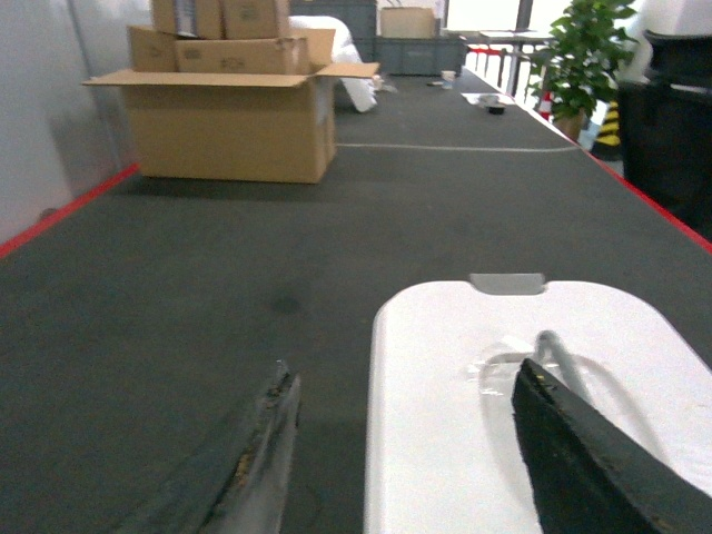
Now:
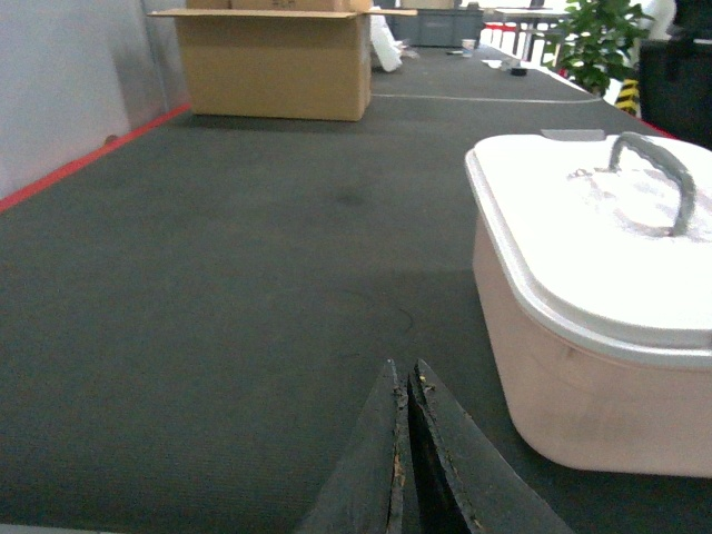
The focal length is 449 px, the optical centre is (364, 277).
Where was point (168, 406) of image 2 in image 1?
out of view
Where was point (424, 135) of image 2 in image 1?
[383, 202]
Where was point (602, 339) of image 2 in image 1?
out of view
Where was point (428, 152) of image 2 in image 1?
[384, 229]
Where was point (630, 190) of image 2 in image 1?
hidden
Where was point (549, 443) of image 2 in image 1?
out of view
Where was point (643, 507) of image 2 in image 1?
out of view
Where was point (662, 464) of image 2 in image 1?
out of view
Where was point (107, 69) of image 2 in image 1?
[40, 140]
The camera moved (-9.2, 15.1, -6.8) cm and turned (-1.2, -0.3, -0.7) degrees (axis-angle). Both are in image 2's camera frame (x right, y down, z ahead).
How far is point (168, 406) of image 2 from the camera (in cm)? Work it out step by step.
In image 1: out of view, so can't triangulate
Estimated depth ≈ 37.3 cm
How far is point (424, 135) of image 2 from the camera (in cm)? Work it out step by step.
In image 1: (383, 202)
Lens distortion: small
Without the rotation = (383, 202) rotated by (1.2, 0.3, 0.7) degrees = (386, 193)
Shift in y = 193 − 135 = 58 px
Pixels from centre = 193 − 277 = -84 px
Depth = (focal length × move down − pixels from centre × move ahead) / shift = (449 × 15.1 − (-84) × (-6.8)) / 58 = (6779.9 − 571.2) / 58 = 6208.7 / 58 = 107.0 cm
